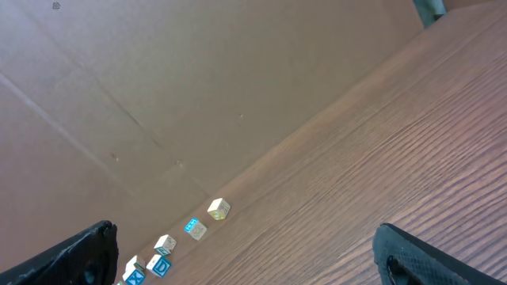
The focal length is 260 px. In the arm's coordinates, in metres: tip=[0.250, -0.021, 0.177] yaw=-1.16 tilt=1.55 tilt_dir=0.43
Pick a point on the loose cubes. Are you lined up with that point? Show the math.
Loose cubes: at (218, 209)
Spot straight below the gripper: below the picture
Offset right in the picture ≈ -0.224 m
Offset up in the picture ≈ 0.333 m
Picture right, in the arm's axes = (cos(yaw), sin(yaw)) = (cos(-1.16), sin(-1.16)) = (0.399, -0.917)
Picture up, in the arm's axes = (-sin(yaw), cos(yaw)) = (0.917, 0.399)
Move = offset right × picture right + offset up × picture up = -0.224 × (0.399, -0.917) + 0.333 × (0.917, 0.399) = (0.216, 0.338) m
New position = tip + move = (0.250, -0.021) + (0.216, 0.338) = (0.466, 0.317) m
Distance to move = √(0.216² + 0.338²) = 0.401 m
Lined up (within 0.02 m)? 0.401 ≥ 0.02, so no
